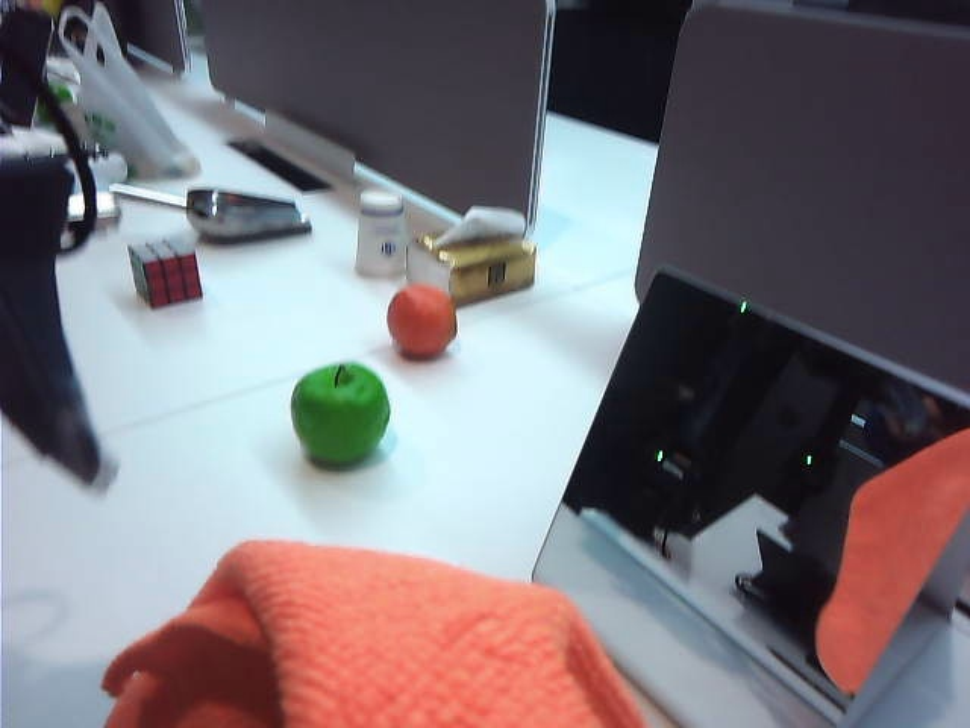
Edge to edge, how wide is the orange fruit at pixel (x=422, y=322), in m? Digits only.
0.07
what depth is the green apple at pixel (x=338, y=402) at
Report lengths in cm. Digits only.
54
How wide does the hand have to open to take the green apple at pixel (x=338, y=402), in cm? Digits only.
8
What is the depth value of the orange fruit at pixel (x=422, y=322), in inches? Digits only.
27
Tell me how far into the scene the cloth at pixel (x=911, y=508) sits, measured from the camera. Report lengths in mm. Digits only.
312
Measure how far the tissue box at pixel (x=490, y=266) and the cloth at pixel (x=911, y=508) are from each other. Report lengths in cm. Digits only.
59
